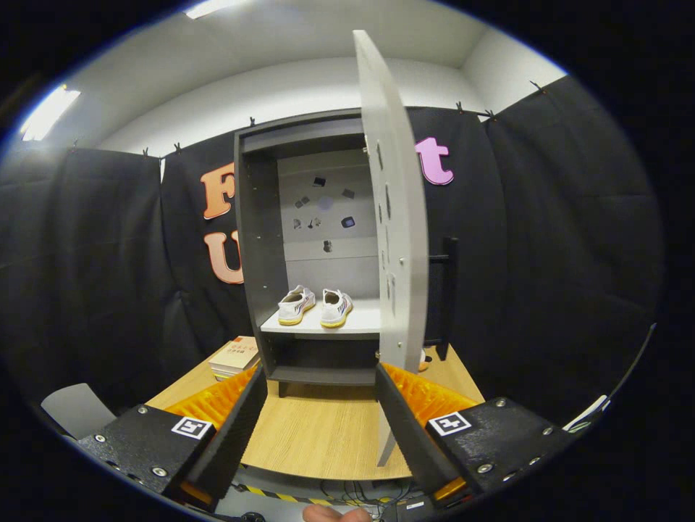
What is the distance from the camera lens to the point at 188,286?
0.99m

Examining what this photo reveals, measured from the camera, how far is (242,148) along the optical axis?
1.798ft

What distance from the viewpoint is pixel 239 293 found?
0.98 m

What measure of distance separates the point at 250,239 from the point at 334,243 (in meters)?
0.32

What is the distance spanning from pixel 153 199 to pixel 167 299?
2.028 feet

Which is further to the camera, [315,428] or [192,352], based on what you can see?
[192,352]

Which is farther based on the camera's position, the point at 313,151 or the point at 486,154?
the point at 486,154

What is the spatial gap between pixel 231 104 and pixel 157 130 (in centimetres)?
58.4

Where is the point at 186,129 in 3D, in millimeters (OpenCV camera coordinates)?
(-918, -933, 957)

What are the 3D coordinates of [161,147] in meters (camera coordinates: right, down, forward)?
(-1.110, -0.839, 0.957)

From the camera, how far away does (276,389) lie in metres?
0.67

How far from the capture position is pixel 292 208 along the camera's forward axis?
0.82 m

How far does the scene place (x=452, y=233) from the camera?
98.6 cm

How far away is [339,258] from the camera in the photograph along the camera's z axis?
0.83 m

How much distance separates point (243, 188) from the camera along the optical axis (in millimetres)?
556

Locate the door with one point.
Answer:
(397,238)

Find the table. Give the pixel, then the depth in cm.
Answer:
(317,434), 47.0 cm

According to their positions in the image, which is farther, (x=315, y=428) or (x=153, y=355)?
(x=153, y=355)

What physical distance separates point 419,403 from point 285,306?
0.53 m
